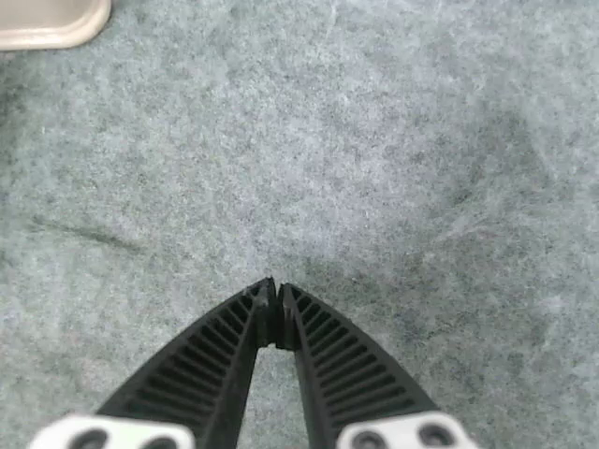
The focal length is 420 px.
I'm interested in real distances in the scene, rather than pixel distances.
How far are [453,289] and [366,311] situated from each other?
33 mm

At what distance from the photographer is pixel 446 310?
0.154 m

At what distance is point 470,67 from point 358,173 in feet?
0.212

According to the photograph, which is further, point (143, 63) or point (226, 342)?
point (143, 63)

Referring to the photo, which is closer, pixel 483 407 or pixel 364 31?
pixel 483 407

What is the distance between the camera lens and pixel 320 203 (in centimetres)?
16.0

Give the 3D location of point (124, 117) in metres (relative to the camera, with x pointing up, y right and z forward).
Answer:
(0.041, -0.070, 0.161)

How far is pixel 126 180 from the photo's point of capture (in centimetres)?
15.7

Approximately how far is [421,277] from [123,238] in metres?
0.110

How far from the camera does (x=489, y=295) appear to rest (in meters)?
0.156

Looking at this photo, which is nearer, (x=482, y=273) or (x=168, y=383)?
(x=168, y=383)

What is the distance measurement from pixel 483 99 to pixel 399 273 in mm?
79

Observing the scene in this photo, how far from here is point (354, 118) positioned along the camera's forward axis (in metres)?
0.167

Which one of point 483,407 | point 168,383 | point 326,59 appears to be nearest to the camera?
point 168,383

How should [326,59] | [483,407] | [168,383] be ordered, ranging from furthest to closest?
1. [326,59]
2. [483,407]
3. [168,383]

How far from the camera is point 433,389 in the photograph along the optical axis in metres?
0.149

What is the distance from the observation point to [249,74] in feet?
0.549

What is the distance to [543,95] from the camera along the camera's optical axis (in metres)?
0.172

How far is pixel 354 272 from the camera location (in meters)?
0.155

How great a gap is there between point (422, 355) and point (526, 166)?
8.4 cm

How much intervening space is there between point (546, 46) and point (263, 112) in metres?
0.121

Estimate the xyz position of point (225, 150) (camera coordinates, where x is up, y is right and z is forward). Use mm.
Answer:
(29, -32, 161)

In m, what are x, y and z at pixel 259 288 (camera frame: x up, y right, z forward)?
(-0.019, -0.015, 0.129)
